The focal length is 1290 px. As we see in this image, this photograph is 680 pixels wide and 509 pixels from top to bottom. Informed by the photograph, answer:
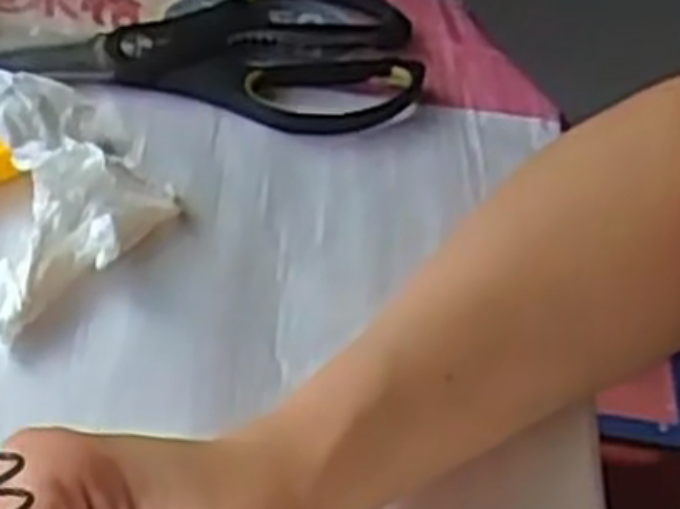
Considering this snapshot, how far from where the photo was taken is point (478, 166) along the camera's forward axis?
0.552 m

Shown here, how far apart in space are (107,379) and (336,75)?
0.190 m

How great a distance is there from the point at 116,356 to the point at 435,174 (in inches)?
6.35

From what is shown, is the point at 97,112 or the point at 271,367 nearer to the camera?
the point at 271,367

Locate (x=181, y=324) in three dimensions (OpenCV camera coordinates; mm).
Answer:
(-58, 26, 474)

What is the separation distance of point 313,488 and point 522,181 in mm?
172

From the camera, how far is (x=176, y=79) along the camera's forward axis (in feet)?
1.806

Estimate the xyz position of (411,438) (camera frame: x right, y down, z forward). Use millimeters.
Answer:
(20, 54, 397)

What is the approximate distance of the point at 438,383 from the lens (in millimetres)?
403

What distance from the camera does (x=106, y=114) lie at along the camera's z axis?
0.530 m

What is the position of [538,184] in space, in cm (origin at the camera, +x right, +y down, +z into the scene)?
(6.7, -2.5, 47.8)

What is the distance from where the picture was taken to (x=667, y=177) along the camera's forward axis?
0.469 metres

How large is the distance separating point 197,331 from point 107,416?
49 mm

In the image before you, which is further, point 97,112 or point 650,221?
point 97,112

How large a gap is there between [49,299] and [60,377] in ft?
0.102

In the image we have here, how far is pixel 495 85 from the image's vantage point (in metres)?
0.599

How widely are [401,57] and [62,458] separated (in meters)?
0.323

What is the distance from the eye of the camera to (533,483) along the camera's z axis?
1.511 feet

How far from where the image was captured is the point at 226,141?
534 millimetres

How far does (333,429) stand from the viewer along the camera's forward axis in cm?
36.9
